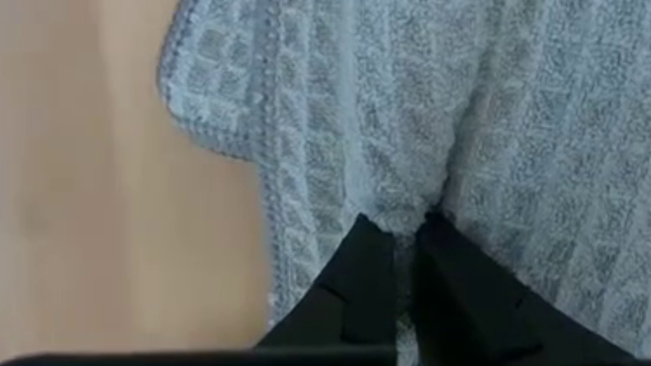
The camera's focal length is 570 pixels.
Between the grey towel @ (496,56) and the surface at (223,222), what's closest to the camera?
the grey towel @ (496,56)
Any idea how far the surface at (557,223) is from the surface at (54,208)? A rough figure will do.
5 inches
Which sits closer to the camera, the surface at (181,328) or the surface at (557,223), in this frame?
the surface at (557,223)
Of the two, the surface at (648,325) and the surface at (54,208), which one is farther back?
the surface at (54,208)
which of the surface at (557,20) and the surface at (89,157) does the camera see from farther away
the surface at (89,157)
